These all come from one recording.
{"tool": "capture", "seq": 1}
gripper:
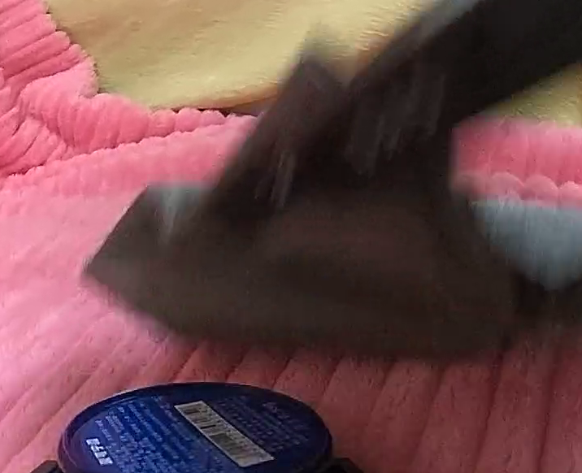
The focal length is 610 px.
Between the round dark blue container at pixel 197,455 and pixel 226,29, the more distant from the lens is pixel 226,29.
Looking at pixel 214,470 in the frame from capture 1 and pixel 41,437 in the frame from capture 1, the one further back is pixel 41,437 in the frame from capture 1.
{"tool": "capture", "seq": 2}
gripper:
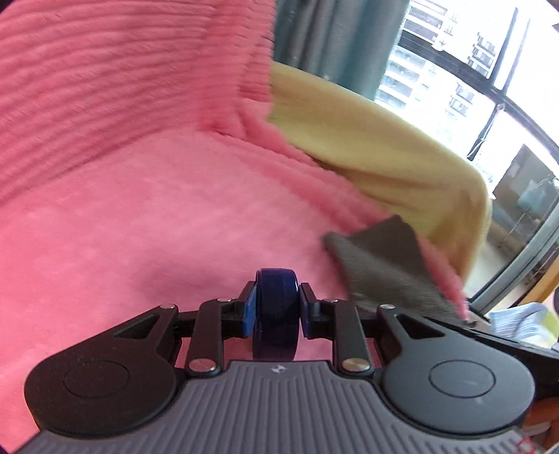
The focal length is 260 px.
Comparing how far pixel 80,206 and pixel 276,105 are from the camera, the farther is pixel 276,105.
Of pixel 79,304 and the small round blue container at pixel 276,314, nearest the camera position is the small round blue container at pixel 276,314.
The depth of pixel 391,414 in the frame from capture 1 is 166 millimeters.
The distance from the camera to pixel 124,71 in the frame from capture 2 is 218 millimeters.
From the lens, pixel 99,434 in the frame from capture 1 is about 124 millimeters away.
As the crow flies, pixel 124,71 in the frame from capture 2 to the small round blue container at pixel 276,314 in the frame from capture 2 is 299 millimeters.
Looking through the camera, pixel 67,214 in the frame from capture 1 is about 348 millimeters away.
